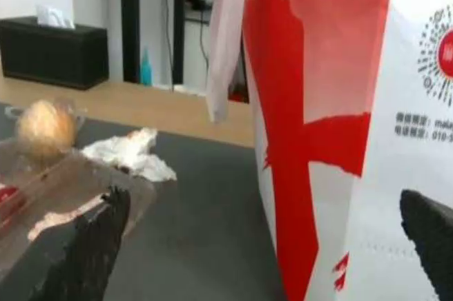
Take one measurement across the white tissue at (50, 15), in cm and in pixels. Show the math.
True size ≈ 7.8 cm
Edges: (37, 14), (69, 18)
Apparent size = √((69 − 37)² + (18 − 14)²) = 32 px
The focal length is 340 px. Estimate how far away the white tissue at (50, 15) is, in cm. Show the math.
Depth = focal length × true size ÷ apparent size = 340 × 7.8 ÷ 32 = 82.9 cm
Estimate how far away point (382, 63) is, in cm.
19.8
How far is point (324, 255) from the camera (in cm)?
24.2
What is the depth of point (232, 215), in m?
0.44
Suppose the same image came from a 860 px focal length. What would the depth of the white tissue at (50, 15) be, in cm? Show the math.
Depth = focal length × true size ÷ apparent size = 860 × 7.8 ÷ 32 = 209.6 cm
